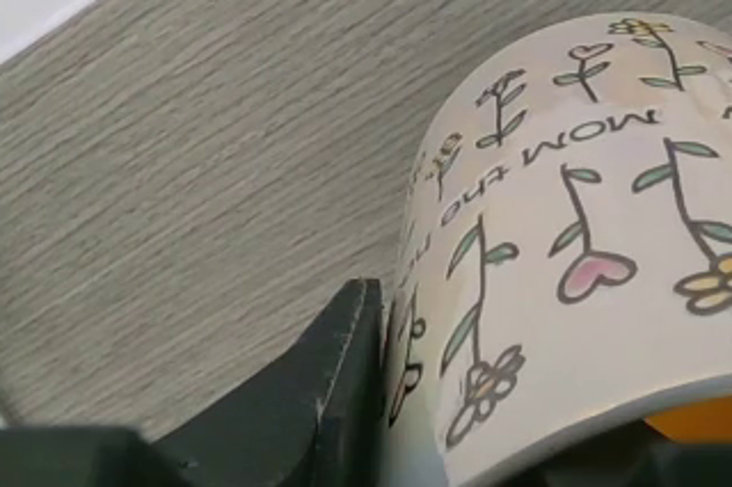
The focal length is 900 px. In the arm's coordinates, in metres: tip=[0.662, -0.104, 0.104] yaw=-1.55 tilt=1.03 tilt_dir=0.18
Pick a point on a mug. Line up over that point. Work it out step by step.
Mug: pixel (643, 236)
Going straight down, the gripper lands at: (511, 309)
Offset right in the picture ≈ 0.038 m
Offset up in the picture ≈ 0.005 m
Picture right, in the arm's axes = (cos(yaw), sin(yaw)) = (cos(-1.55), sin(-1.55)) = (0.021, -1.000)
Picture up, in the arm's axes = (-sin(yaw), cos(yaw)) = (1.000, 0.021)
Move = offset right × picture right + offset up × picture up = 0.038 × (0.021, -1.000) + 0.005 × (1.000, 0.021) = (0.006, -0.038) m
Goal = tip + move = (0.662, -0.104) + (0.006, -0.038) = (0.668, -0.142) m
Distance to move = √(0.006² + (-0.038)²) = 0.038 m
Already lined up (within 0.02 m)? 0.038 ≥ 0.02, so no
